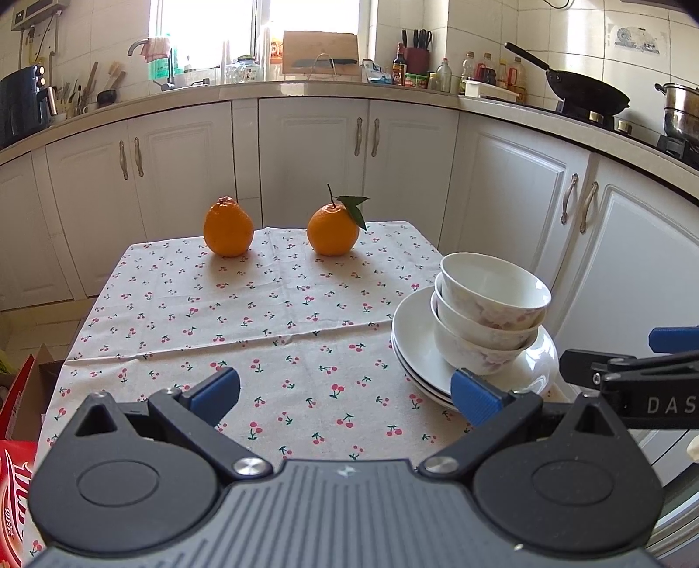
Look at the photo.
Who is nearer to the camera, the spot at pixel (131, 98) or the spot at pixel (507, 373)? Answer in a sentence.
Between the spot at pixel (131, 98) and the spot at pixel (507, 373), the one more in the foreground is the spot at pixel (507, 373).
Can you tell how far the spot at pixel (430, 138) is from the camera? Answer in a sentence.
The range from the camera to the spot at pixel (430, 138) is 111.7 centimeters.
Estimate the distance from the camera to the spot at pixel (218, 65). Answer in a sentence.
Looking through the camera, the spot at pixel (218, 65) is about 112.8 centimeters away.
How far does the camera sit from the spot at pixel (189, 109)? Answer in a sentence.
The camera sees the spot at pixel (189, 109) at a depth of 84.4 centimeters.
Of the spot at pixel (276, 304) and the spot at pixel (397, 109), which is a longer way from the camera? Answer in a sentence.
Of the spot at pixel (276, 304) and the spot at pixel (397, 109), the one farther from the camera is the spot at pixel (397, 109).
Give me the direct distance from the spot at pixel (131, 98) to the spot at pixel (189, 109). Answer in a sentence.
The segment joining the spot at pixel (131, 98) and the spot at pixel (189, 109) has a length of 63.4 centimeters.
